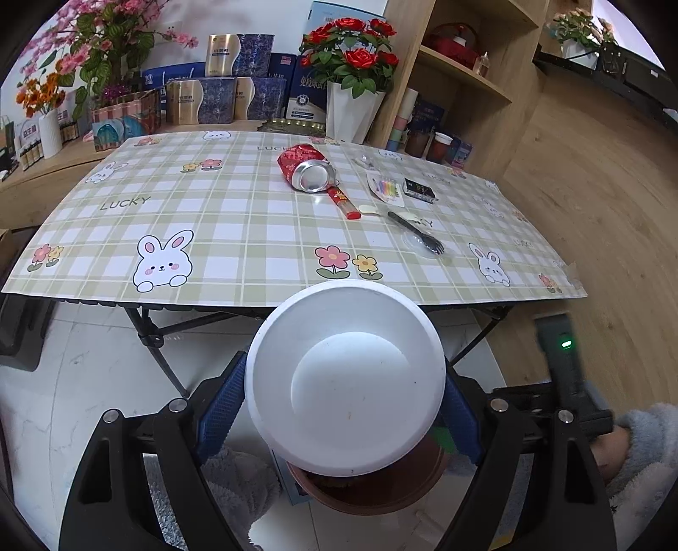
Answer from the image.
Estimate the real-world distance between point (244, 339) and point (181, 160). I need it in meters. Format: JSON
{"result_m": 0.525}
Point (172, 188) — depth in meters? Format: JSON
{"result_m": 0.337}
Determine whether point (205, 322) or point (244, 339) is closer to the camera. Format: JSON
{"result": "point (205, 322)"}
Which one is less deep in the scene, point (181, 160) or point (509, 366)? Format: JSON
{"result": "point (181, 160)"}
So how far away from us is point (542, 238) in this picture in meters? Format: JSON
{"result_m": 0.606}
Along the viewing direction, how far away is point (524, 189) in meters? Format: JSON
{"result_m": 0.741}
